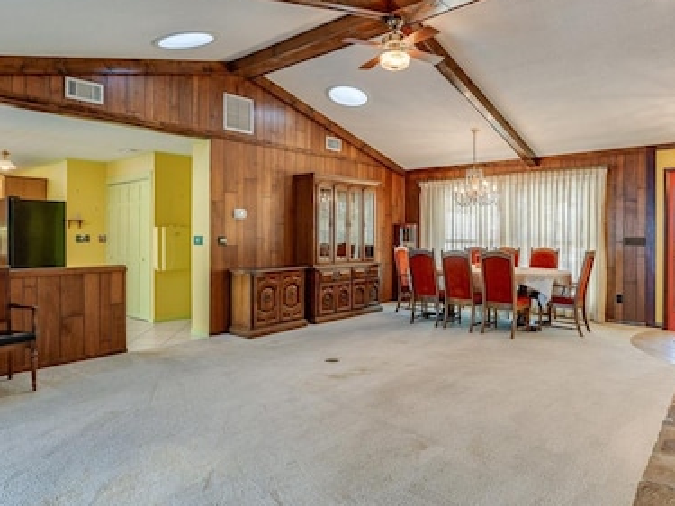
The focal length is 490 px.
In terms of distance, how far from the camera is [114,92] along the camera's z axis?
188 inches

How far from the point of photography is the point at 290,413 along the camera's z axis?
11.0 ft

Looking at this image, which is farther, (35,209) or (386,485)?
(35,209)

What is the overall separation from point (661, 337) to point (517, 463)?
4.44m

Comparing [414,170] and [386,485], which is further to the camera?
[414,170]

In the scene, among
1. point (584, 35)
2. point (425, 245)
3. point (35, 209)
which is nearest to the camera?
point (584, 35)

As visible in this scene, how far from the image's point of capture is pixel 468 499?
233 centimetres

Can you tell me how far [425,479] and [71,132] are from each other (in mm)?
5293

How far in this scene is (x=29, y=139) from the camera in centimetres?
591

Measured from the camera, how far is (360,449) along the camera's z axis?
282 cm

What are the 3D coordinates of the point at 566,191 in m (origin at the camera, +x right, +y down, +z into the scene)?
(3.37, -0.91, 7.47)

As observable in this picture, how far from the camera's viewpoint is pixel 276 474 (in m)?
2.50

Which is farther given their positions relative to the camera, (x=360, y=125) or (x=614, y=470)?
(x=360, y=125)

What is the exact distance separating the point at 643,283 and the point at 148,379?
6387 mm

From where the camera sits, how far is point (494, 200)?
7836mm

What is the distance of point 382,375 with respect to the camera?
427cm

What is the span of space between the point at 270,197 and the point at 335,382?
128 inches

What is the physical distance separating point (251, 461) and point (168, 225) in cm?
494

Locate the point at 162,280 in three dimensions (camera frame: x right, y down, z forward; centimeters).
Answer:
(-251, 38, 693)

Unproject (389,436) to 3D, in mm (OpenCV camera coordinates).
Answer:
(305, 1100, 3003)

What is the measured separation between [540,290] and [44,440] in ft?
17.6

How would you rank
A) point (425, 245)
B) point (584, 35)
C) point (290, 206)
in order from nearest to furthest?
point (584, 35) → point (290, 206) → point (425, 245)

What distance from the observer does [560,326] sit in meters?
6.64
